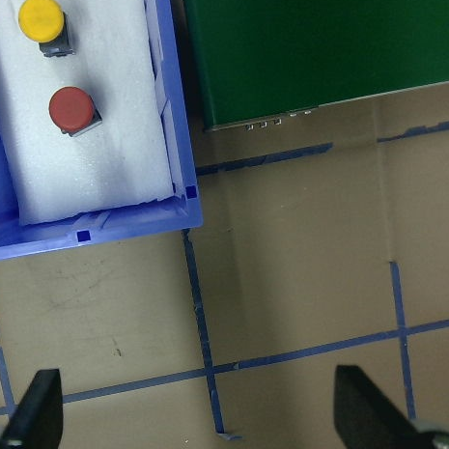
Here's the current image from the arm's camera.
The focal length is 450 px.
Q1. If horizontal pixel positions are counted from the image's right edge, is the red-capped button seen at (70, 108)'s value larger or smaller than the gripper's?
A1. Larger.

Q2. If a pan meant to centre the red-capped button seen at (70, 108) went the right way but far too far, which edge of the view would the red-capped button seen at (70, 108) drift toward, right or left?
A2. Right.

